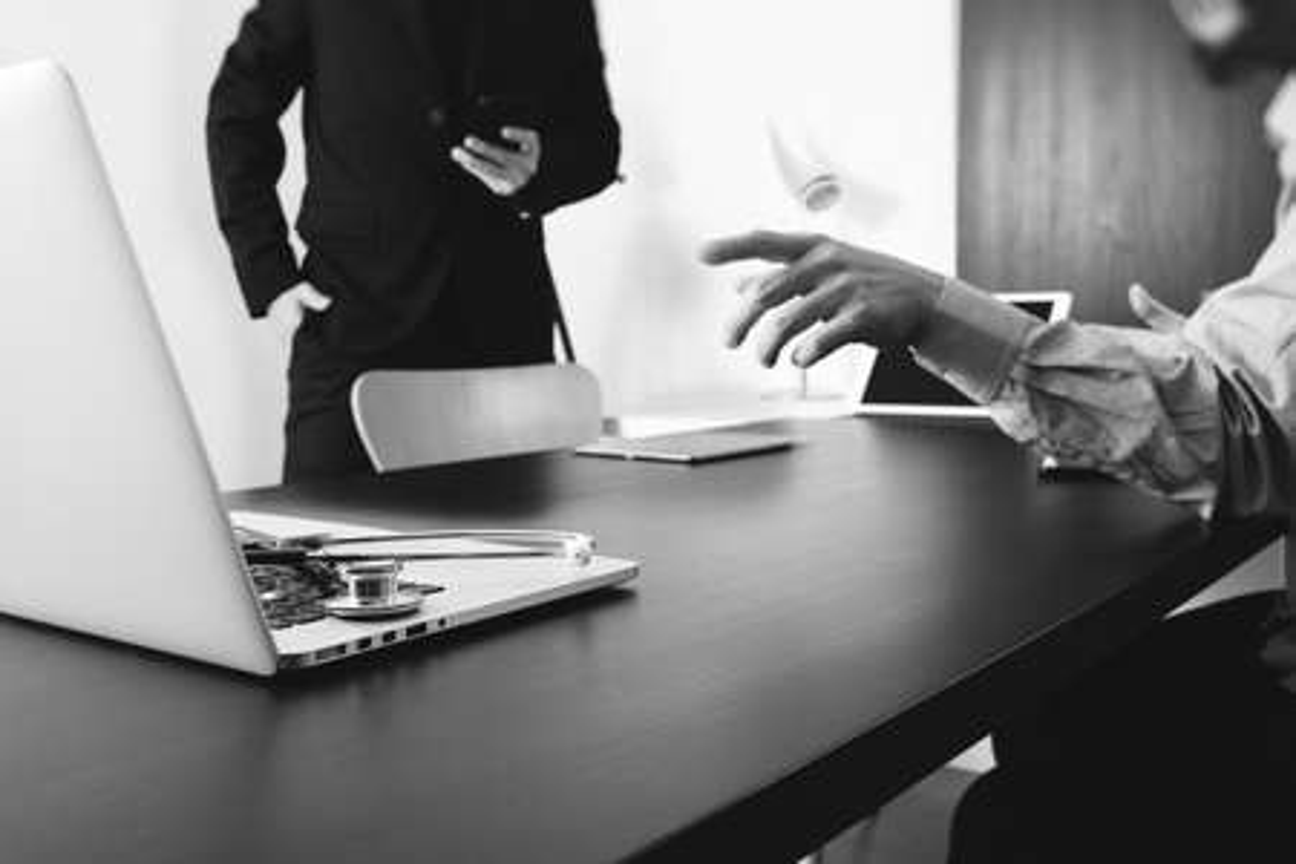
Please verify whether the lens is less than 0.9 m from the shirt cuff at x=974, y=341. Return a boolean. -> False
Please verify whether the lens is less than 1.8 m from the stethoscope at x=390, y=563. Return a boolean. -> True
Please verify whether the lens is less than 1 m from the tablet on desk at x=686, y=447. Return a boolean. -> False
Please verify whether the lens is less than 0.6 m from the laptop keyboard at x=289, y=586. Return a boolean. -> False
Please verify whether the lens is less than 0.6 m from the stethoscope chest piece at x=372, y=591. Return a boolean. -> False
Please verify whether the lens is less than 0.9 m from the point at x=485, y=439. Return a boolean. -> False
